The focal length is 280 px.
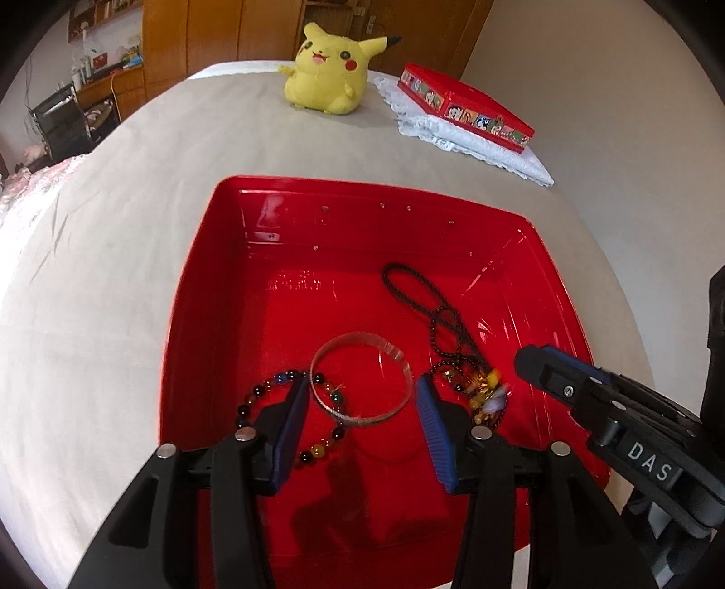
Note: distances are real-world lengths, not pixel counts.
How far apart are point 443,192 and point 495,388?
9.56 inches

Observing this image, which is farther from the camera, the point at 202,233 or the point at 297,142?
the point at 297,142

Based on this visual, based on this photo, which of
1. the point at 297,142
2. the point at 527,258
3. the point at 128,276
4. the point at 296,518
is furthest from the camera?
the point at 297,142

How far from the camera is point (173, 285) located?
0.18 metres

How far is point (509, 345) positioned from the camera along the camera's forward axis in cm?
21.8

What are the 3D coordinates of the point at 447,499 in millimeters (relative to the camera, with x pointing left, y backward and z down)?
(-57, -147, 128)

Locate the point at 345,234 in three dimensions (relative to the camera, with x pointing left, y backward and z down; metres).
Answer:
(0.013, -0.209, -0.057)

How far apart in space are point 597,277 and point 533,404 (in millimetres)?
307

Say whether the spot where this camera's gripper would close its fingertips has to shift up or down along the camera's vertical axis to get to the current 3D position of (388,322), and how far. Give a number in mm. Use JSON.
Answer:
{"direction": "up", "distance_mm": 24}

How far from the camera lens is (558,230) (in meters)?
0.36

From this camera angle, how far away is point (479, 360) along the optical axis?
0.20m

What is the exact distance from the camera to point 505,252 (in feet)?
0.76

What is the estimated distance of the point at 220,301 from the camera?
16.0 cm

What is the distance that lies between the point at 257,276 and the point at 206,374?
0.289 ft

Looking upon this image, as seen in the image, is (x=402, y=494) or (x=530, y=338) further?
(x=530, y=338)

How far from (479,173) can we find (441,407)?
0.40 meters

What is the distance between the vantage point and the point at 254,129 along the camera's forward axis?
30.4 cm

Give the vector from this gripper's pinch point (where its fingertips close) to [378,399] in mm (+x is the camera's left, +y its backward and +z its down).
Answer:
(-11, -43, 25)

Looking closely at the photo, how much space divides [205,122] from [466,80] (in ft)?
7.84

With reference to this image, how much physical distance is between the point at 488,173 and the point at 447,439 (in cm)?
44.2

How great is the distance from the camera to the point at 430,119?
366 millimetres

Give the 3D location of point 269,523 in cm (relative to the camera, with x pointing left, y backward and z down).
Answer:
(5.4, -11.9, 12.6)

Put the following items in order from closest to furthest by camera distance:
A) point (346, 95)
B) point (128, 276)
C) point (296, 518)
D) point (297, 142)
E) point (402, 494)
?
1. point (296, 518)
2. point (402, 494)
3. point (128, 276)
4. point (297, 142)
5. point (346, 95)

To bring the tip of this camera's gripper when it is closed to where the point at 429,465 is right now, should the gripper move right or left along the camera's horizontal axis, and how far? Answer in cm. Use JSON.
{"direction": "right", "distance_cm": 4.5}

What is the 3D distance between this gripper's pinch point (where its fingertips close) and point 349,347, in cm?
5.7

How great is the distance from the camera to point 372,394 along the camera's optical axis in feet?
0.57
